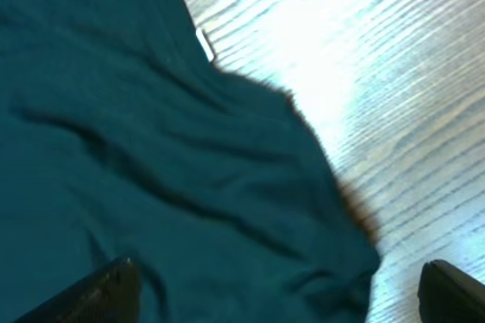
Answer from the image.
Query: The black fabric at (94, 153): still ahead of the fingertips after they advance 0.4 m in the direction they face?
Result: nope
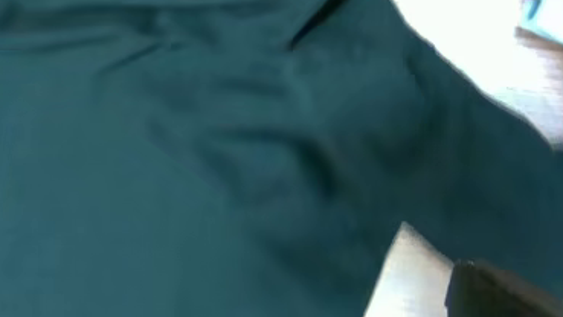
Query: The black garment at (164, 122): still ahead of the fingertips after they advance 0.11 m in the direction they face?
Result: yep
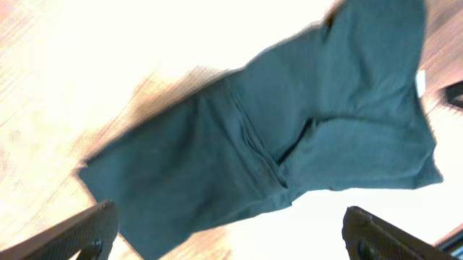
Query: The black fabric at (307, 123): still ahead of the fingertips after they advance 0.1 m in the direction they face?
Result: yep
